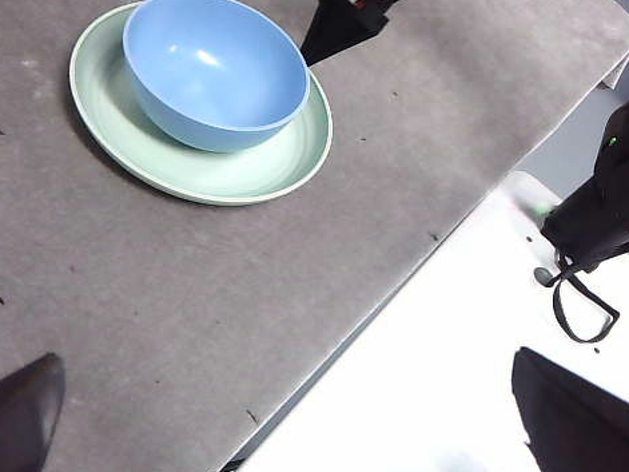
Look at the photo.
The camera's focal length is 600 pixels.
Query: Determine whether the gripper lies to the right or left of the blue bowl at x=219, y=74 in image coordinates.
Result: right
Query: Tell me if the blue bowl at x=219, y=74 is up or down from the green plate at x=263, y=173 in this photo.
Result: up
Query: State whether the fingertips appear to the right or left of the green plate at x=263, y=173 in the image.
Result: right
Query: Would the gripper fingertips overshoot the green plate at x=263, y=173 given a forward move of 15 cm?
Result: no
